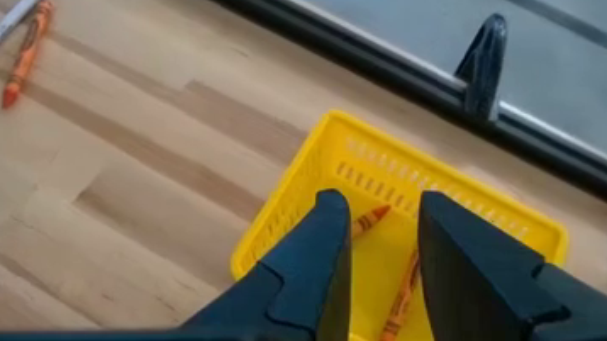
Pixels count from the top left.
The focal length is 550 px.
Q1. I want to know how far the yellow tray near (353,160) is from the camera.
[a] 0.60 metres
[b] 0.34 metres
A1. b

Q2. Tell the distance of the fingers tips to the orange crayon near (44,11).
[a] 0.62 metres
[b] 0.37 metres
A2. b

